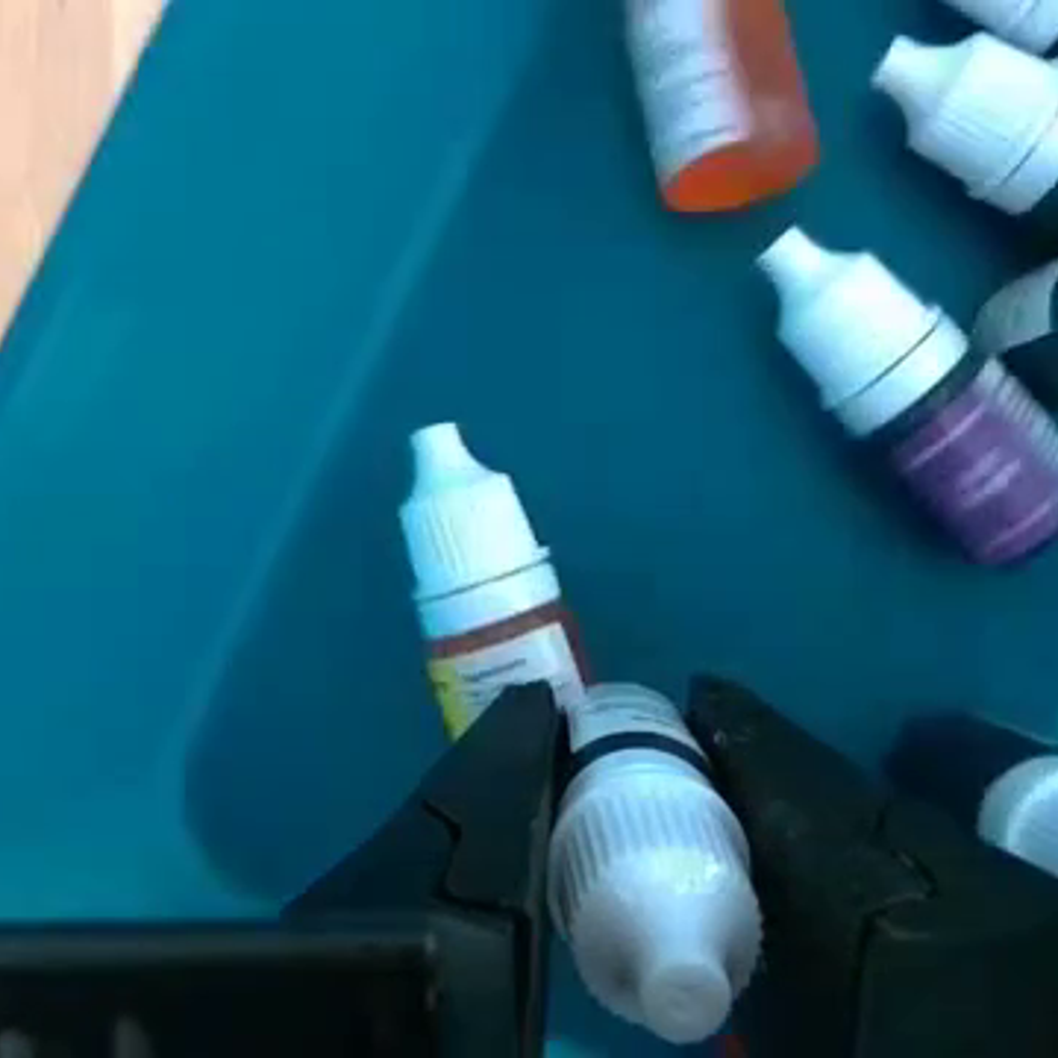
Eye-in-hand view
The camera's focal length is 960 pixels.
the small bottle at (930, 401) camera depth = 12 cm.
the small bottle at (930, 401) - width = 2 cm.
max dimension of the small bottle at (930, 401) = 5 cm.
